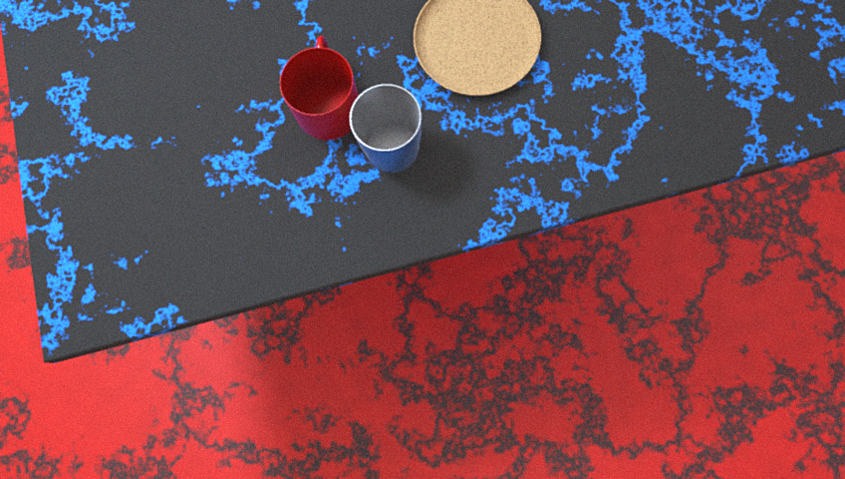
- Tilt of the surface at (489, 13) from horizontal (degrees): 0°
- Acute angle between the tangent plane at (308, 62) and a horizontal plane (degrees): 89°
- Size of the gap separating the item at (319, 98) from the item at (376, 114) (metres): 0.019 m
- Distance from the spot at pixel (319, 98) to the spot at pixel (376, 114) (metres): 0.107 m
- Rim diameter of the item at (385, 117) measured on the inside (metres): 0.090 m
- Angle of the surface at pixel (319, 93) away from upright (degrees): 90°
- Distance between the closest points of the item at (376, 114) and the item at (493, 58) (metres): 0.075 m
